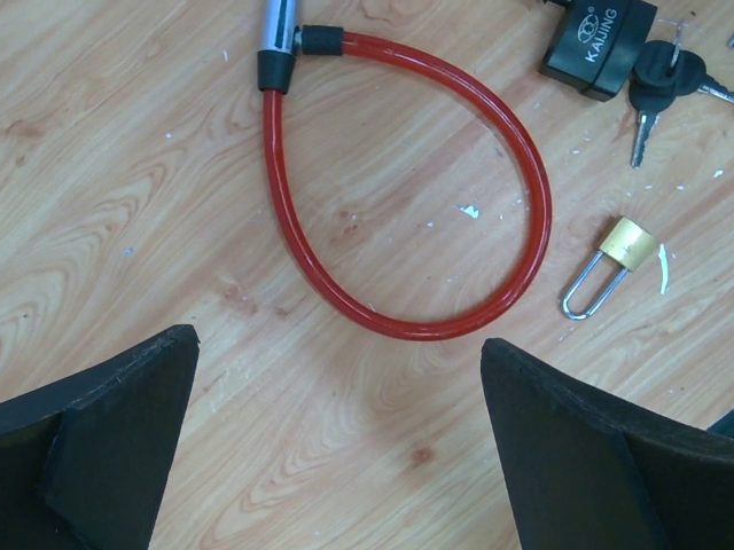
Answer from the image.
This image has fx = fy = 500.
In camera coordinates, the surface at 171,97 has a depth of 32.1 cm.
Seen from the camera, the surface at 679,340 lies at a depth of 35.0 cm.
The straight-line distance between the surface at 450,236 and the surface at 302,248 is 9.9 cm.
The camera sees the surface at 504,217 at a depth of 33.7 cm.
